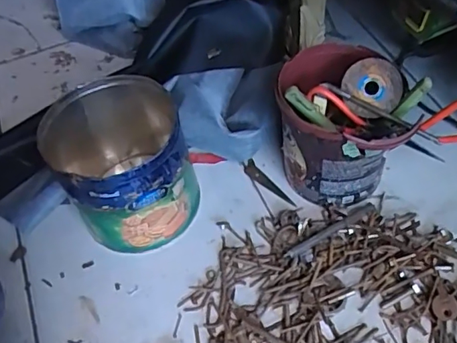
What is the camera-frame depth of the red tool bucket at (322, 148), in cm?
62.6
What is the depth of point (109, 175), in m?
0.543
